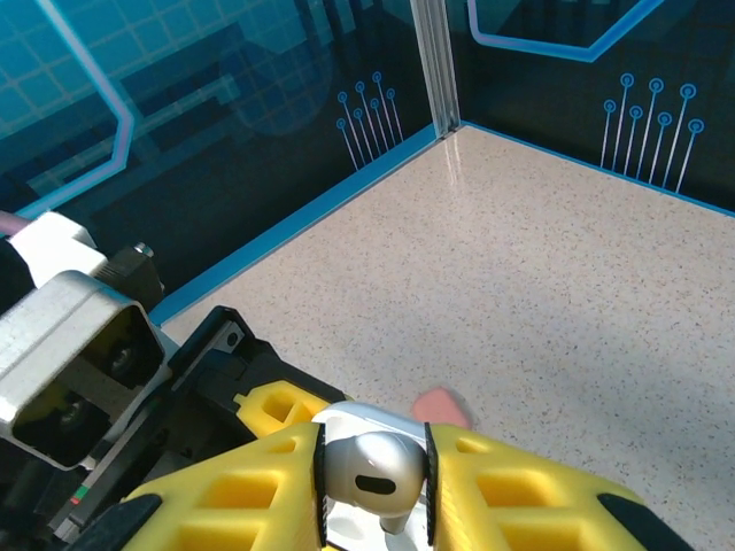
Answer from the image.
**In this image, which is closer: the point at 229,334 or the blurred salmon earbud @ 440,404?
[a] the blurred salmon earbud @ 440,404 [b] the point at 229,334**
b

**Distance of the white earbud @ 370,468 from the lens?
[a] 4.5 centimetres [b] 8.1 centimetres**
b

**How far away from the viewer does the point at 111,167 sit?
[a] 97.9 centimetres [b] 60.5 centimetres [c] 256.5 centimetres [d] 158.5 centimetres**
b

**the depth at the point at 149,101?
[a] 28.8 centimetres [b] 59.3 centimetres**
b

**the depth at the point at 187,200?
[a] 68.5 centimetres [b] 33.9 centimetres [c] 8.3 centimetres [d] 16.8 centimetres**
a

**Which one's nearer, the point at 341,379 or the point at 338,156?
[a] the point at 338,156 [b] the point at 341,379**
b

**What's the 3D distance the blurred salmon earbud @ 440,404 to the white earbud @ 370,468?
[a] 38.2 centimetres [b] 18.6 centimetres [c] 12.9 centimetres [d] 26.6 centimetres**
a

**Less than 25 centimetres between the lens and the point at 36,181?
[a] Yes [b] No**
b

